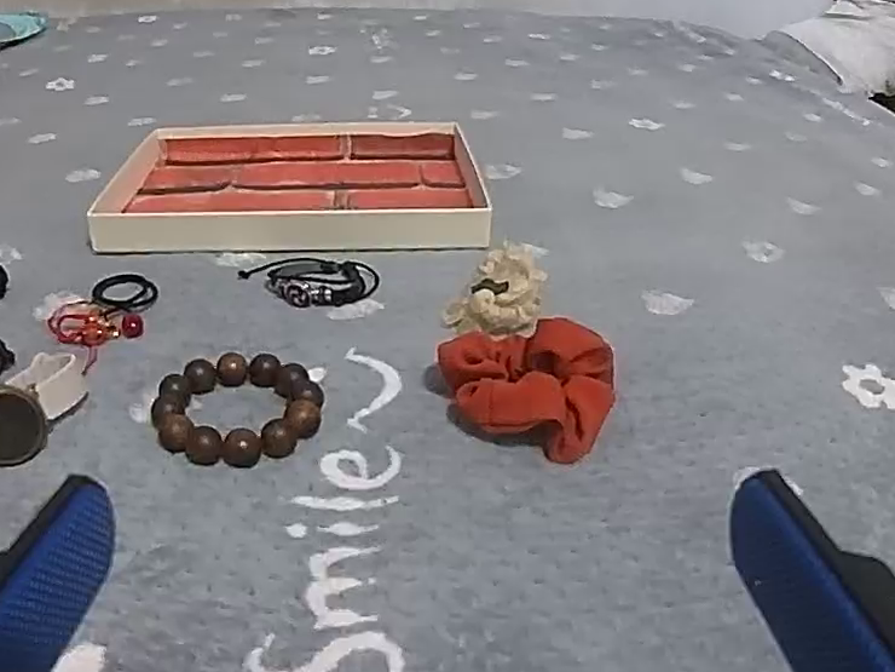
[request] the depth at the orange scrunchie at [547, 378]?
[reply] 37.2 centimeters
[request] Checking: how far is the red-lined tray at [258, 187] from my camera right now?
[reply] 70.7 centimeters
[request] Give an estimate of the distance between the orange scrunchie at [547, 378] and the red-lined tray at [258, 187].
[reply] 42.0 centimeters
